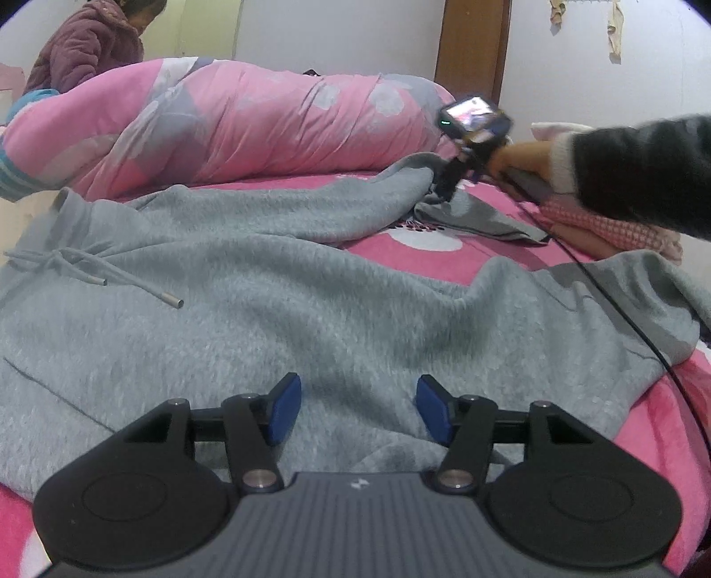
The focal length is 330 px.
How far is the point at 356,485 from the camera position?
6.1 cm

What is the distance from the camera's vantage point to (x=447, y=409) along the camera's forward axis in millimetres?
104

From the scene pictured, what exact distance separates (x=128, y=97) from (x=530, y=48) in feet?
6.802

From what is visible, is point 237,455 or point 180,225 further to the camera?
point 180,225

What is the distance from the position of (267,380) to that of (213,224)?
23.1 centimetres

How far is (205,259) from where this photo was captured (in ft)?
0.757

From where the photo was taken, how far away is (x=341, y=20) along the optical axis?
70.24 inches

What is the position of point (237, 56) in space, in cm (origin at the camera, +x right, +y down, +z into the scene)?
(-83.3, -173.0, 171.7)

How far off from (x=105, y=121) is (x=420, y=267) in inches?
20.92

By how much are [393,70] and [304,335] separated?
271.4 cm

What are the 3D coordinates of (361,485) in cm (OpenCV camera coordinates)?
(0.1, 3.6, 6.1)

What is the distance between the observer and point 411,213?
49.0 cm

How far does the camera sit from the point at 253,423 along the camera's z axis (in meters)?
0.085

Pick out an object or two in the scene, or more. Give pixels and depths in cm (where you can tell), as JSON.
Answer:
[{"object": "pink bed sheet", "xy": [436, 254], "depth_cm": 36.7}, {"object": "pink checked cloth", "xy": [600, 222], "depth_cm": 45.2}, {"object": "grey fleece garment", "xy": [311, 285], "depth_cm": 20.7}, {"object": "drawstring", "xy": [129, 278], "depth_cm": 22.4}, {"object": "black cable", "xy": [622, 311]}, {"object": "purple jacket", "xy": [89, 49]}]

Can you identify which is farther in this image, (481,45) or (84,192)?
(481,45)

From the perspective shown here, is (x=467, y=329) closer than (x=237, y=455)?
No

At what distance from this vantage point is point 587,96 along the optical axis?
3.643 feet

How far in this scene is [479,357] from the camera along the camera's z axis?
0.184 meters
